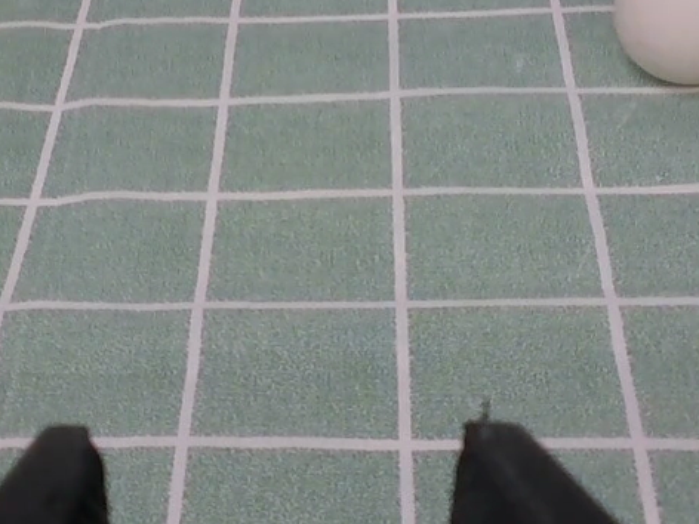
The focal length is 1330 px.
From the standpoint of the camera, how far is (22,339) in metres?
0.315

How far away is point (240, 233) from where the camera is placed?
33.8 cm

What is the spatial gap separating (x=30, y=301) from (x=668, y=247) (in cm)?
15.6

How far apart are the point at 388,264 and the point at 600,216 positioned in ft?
0.180

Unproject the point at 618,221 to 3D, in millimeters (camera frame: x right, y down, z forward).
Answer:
(66, -10, 337)

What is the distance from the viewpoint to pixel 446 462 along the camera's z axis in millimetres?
288

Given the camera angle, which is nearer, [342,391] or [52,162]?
[342,391]

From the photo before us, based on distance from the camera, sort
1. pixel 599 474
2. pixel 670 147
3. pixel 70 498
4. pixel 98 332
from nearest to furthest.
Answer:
1. pixel 70 498
2. pixel 599 474
3. pixel 98 332
4. pixel 670 147

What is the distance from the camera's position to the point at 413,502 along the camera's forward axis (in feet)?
0.922

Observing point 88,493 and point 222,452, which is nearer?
point 88,493

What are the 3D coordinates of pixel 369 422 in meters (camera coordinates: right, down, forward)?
(0.004, 0.035, 0.296)

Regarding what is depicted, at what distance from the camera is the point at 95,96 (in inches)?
14.90

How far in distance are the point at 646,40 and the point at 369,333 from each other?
0.383 ft

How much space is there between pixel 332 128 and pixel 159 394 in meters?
0.100

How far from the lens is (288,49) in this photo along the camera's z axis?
391mm

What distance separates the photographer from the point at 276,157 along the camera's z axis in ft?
1.173

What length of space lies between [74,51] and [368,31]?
0.290ft

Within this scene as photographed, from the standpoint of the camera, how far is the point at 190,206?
34.6 cm

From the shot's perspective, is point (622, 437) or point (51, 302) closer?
point (622, 437)

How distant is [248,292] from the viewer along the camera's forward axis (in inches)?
12.73

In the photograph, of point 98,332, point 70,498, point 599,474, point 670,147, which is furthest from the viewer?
point 670,147

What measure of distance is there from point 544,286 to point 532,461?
0.711 feet

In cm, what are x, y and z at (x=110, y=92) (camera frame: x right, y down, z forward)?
(-6.9, -4.9, 38.0)
